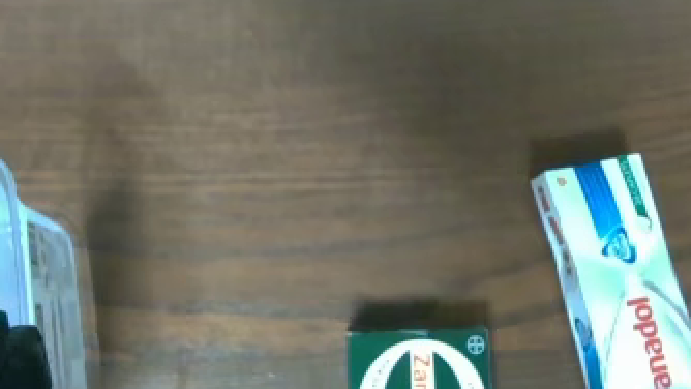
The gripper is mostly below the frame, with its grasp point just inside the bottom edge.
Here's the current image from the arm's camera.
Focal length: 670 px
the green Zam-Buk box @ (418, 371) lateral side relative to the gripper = right
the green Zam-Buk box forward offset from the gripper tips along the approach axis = 151mm
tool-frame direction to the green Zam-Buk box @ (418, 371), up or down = down
